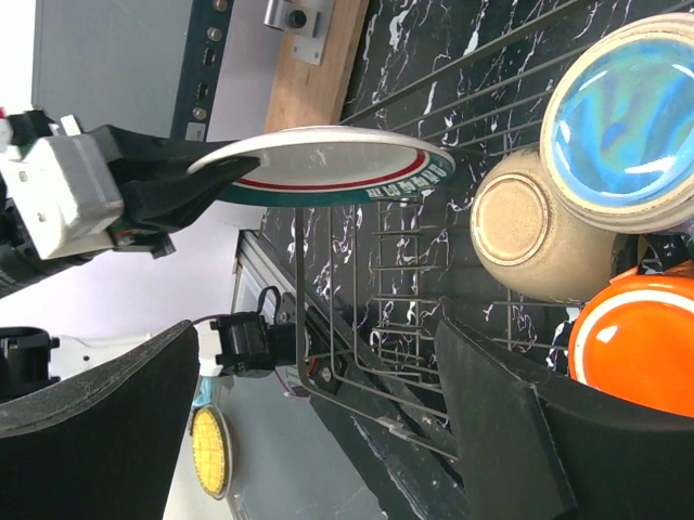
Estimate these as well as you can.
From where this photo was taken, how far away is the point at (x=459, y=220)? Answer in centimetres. 45.4
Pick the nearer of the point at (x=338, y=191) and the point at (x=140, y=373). point at (x=140, y=373)
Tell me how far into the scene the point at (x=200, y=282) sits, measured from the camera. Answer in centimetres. 92.8
